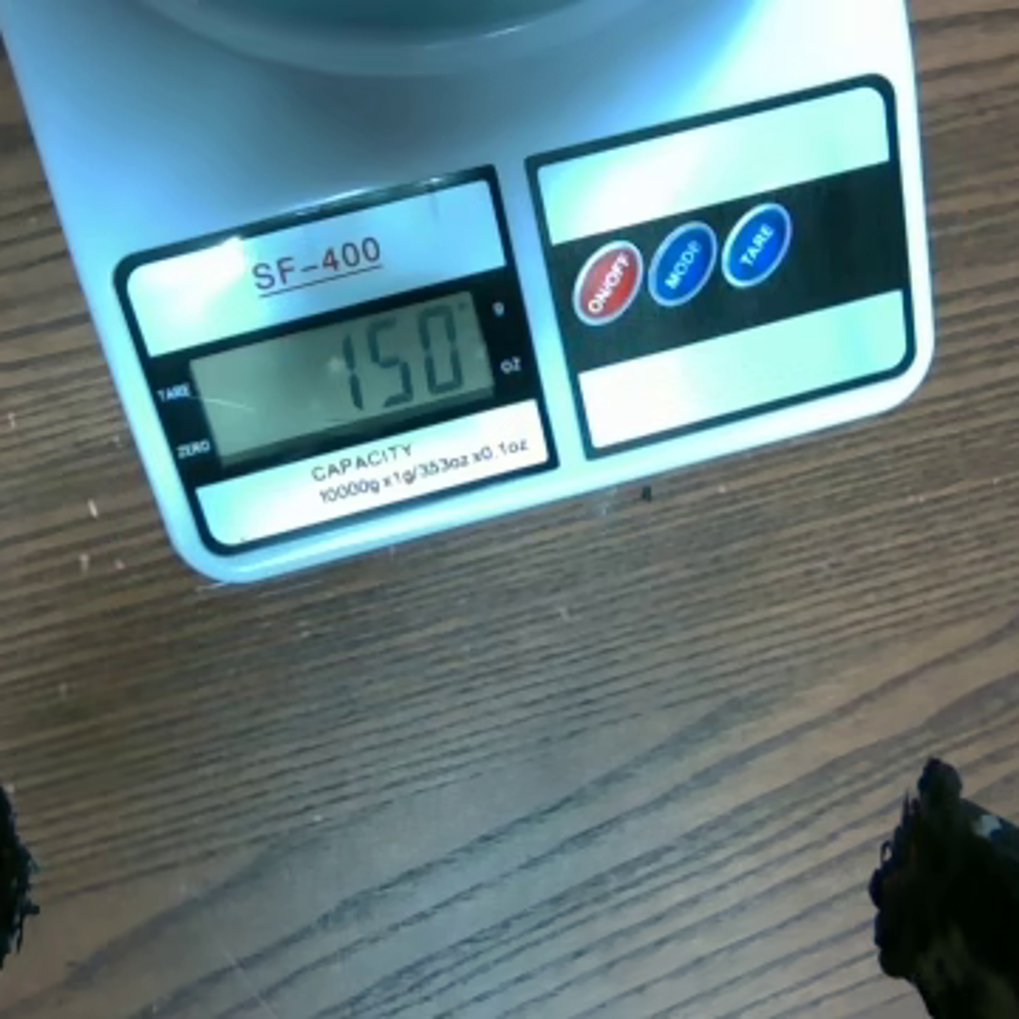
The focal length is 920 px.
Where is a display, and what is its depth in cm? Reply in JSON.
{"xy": [360, 372], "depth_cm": 16.6}
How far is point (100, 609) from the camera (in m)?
0.19
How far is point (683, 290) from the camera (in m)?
0.17
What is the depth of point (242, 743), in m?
0.19
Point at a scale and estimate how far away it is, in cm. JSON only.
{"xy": [499, 242], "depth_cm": 16.2}
